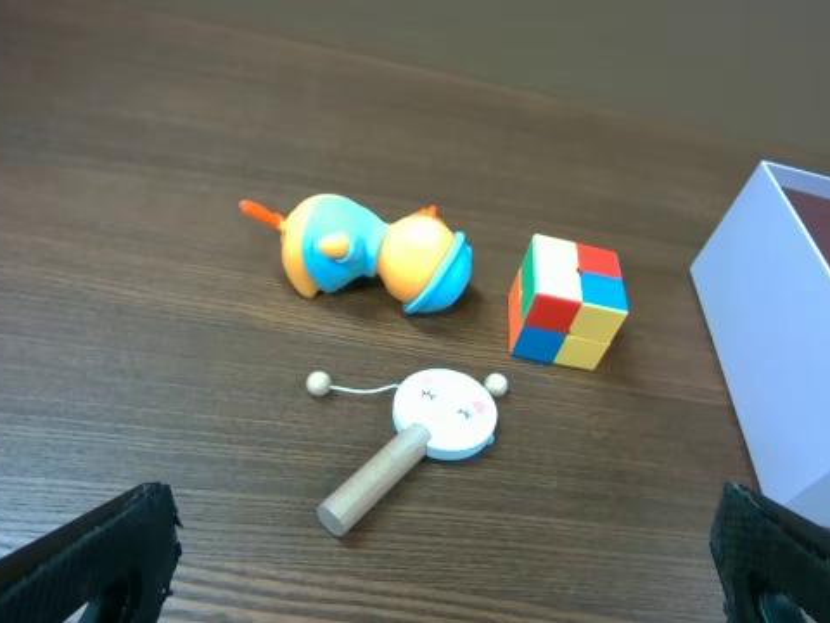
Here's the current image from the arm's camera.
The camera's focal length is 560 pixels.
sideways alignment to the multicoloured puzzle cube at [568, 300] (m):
right by 0.060
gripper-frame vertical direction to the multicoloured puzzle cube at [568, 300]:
down
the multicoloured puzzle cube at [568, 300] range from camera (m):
0.281
